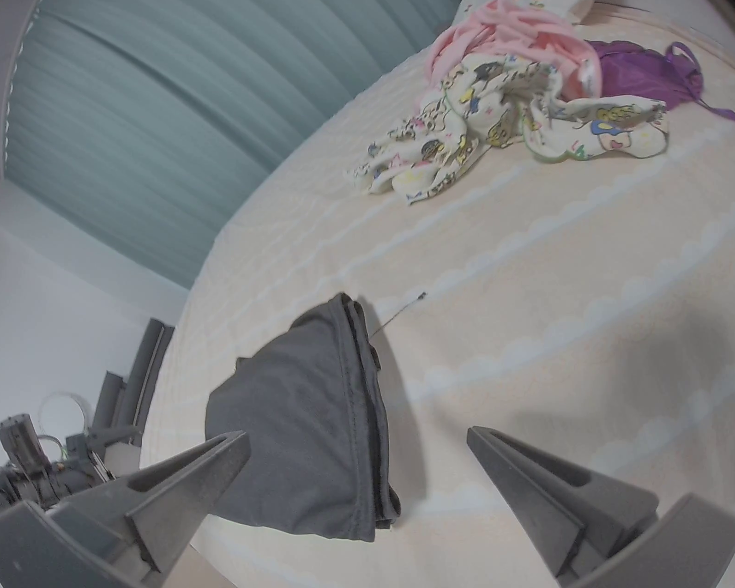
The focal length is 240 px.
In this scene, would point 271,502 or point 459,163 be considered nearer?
point 271,502

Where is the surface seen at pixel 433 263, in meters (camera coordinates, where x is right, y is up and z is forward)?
(0.058, 0.028, 0.209)

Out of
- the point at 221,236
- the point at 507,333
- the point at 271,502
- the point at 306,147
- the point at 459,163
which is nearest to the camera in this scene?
the point at 507,333

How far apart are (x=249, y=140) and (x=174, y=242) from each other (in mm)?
1211

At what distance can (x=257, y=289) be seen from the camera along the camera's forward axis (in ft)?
1.446

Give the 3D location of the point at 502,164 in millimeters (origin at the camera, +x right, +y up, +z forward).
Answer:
(138, 133, 214)

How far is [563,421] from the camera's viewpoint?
0.097m

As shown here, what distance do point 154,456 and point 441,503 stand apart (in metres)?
0.870

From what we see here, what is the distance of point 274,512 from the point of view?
0.156m

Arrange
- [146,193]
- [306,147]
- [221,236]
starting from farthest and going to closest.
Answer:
[146,193], [221,236], [306,147]

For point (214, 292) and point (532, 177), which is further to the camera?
point (214, 292)

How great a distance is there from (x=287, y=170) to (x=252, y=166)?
0.757 meters

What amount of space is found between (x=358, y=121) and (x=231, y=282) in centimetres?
57.2

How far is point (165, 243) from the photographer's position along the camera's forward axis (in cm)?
172.4

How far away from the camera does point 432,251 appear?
0.216 metres

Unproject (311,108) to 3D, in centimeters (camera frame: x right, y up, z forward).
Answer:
(-30.3, 107.4, 117.1)

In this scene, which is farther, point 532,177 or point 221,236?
point 221,236

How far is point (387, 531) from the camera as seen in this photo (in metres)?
0.114

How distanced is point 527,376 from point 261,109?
1.664m

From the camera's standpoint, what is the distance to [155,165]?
1224 mm

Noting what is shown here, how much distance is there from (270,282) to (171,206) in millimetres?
1873

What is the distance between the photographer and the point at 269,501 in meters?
0.164

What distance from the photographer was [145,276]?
6.025ft
